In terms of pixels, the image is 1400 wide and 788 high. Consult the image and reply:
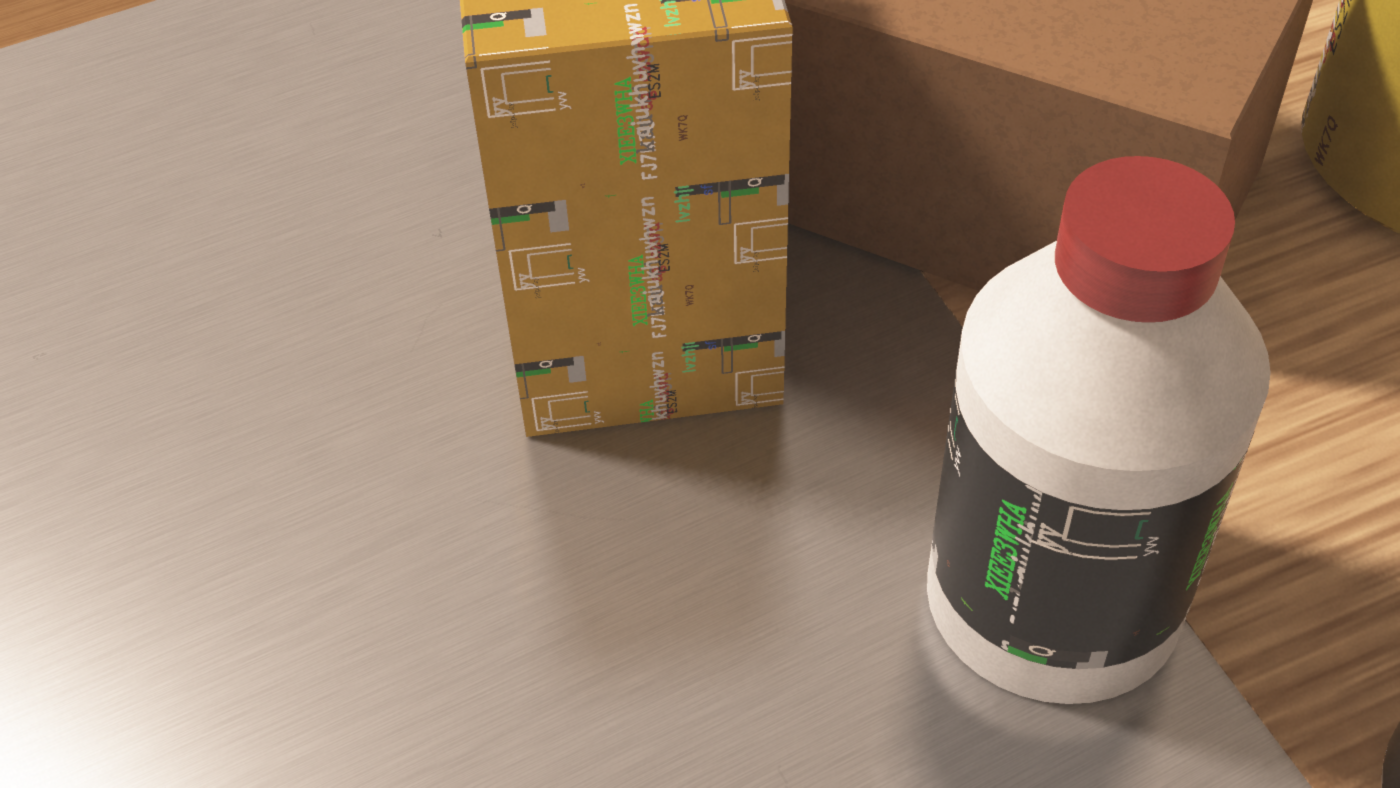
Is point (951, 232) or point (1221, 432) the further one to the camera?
point (951, 232)

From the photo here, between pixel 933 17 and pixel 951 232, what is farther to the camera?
pixel 951 232

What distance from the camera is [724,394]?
1.389 ft

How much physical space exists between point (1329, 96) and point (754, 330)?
0.183 m

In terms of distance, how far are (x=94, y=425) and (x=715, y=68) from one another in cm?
19.8

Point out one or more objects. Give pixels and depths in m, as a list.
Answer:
- box [636,201]: 0.369 m

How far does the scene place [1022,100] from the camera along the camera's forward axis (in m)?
0.401

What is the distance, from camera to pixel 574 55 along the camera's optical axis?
336 mm

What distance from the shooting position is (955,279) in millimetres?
455

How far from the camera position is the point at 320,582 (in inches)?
15.67

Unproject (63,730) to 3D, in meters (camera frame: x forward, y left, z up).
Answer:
(0.373, 0.143, -0.076)

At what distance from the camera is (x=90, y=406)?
43.6 cm

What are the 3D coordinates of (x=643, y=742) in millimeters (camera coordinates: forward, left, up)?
(368, 13, -77)

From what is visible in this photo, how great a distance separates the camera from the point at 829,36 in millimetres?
417

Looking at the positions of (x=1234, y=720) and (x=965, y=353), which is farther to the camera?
(x=1234, y=720)

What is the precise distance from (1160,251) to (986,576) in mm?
89

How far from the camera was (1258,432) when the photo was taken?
16.55 inches

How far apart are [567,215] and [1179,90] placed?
147 millimetres
